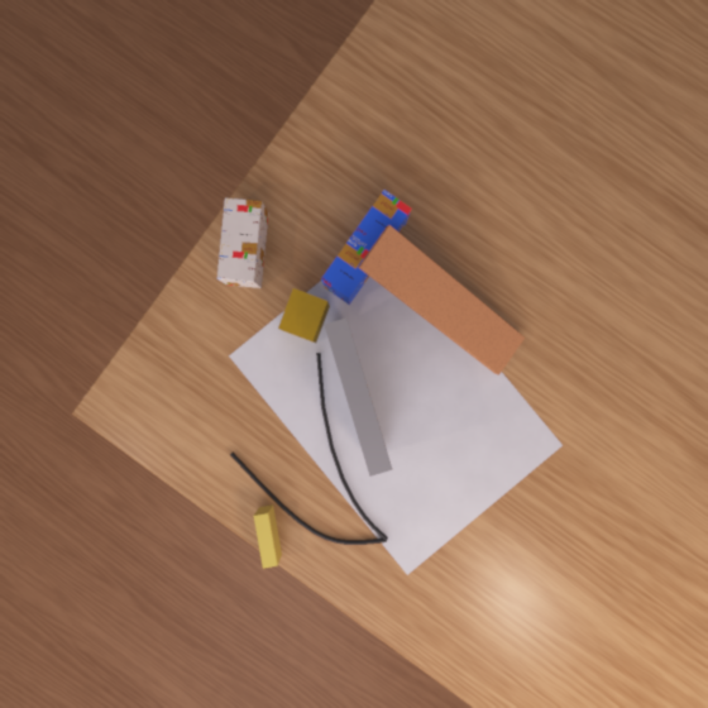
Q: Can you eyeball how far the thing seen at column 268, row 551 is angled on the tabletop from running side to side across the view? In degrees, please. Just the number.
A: 80
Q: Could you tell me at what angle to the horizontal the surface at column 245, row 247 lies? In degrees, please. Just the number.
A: 0
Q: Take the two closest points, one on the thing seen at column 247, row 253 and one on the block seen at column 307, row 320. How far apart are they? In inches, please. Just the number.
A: 2
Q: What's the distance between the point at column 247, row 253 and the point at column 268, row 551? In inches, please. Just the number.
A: 15
